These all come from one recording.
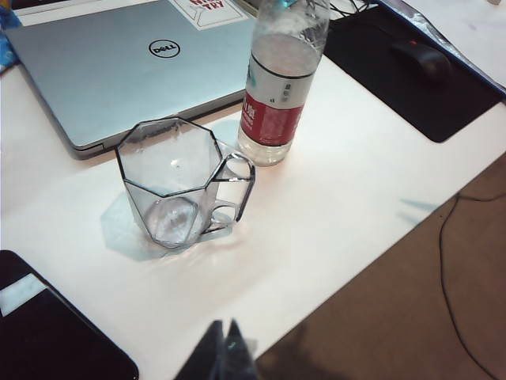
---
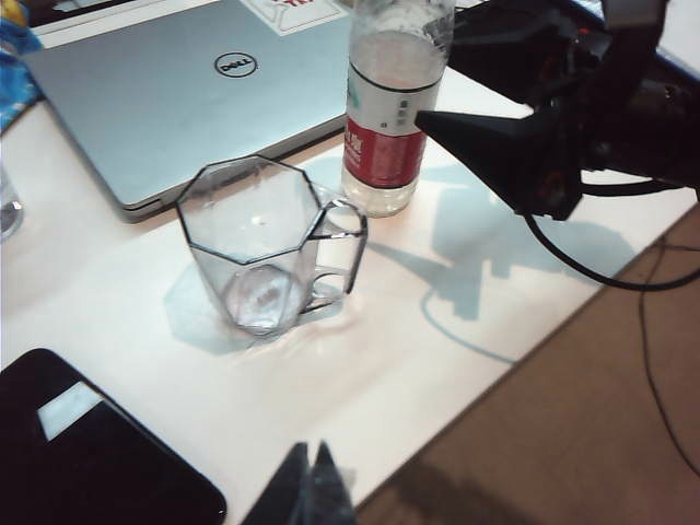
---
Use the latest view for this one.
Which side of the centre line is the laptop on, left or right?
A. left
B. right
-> A. left
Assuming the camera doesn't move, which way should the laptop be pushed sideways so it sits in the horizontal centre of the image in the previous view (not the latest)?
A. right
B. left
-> A. right
